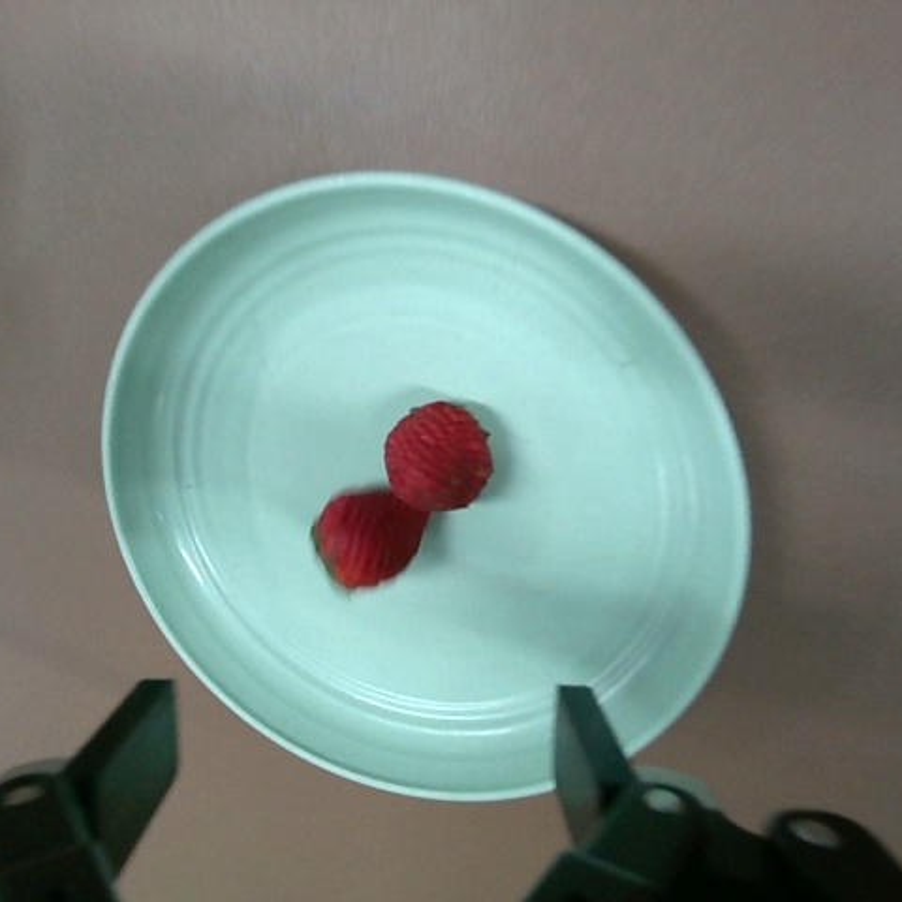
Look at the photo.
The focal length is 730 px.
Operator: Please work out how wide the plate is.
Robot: approximately 19.6 centimetres
